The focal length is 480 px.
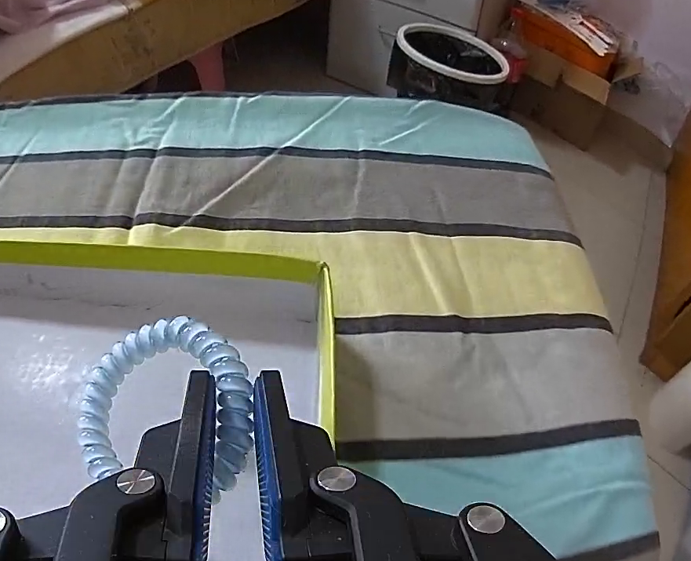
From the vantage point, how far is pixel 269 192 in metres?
0.227

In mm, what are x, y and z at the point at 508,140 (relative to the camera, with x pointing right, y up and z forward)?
(104, 83, 279)

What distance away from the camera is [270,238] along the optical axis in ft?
0.692

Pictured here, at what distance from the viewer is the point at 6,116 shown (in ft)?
0.801

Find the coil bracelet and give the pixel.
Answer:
(163, 391)

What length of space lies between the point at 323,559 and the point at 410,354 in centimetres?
12.5

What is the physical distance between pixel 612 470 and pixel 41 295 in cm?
24.3

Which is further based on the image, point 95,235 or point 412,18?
point 412,18

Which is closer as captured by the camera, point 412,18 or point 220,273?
point 220,273

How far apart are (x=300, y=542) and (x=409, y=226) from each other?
0.176 m

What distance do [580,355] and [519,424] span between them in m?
0.047

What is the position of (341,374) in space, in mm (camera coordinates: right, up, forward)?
(-1, -34, 176)

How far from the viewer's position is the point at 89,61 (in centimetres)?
66.3

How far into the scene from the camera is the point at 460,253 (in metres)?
0.219

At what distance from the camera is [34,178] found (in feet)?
0.710

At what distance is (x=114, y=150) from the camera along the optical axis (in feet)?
0.770

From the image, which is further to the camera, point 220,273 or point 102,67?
point 102,67

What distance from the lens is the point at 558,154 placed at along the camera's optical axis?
3.888 ft
